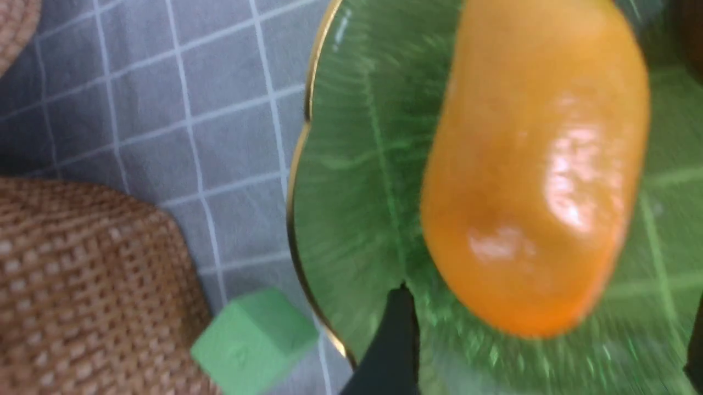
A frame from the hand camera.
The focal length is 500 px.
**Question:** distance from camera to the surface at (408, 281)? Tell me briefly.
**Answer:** The camera sees the surface at (408, 281) at a depth of 21.3cm.

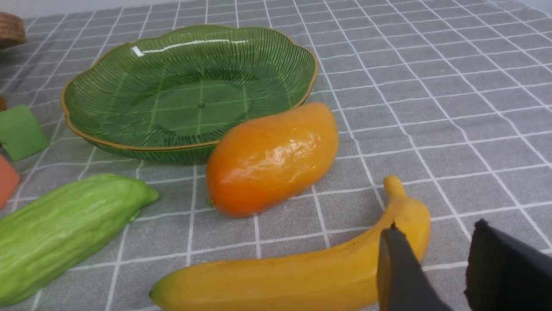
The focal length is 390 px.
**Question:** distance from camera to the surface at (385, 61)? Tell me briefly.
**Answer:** The camera sees the surface at (385, 61) at a depth of 46.3cm.

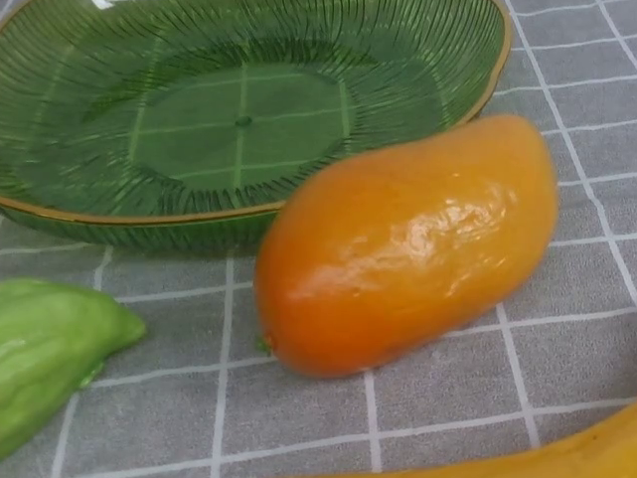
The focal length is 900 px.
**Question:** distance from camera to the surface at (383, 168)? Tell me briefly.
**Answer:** The camera sees the surface at (383, 168) at a depth of 28.8cm.

